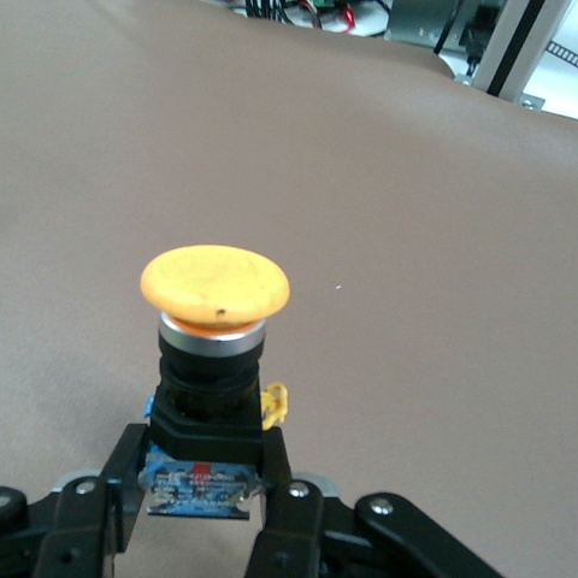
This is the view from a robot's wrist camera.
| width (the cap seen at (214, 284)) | 4 cm |
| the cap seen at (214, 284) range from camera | 11 cm |
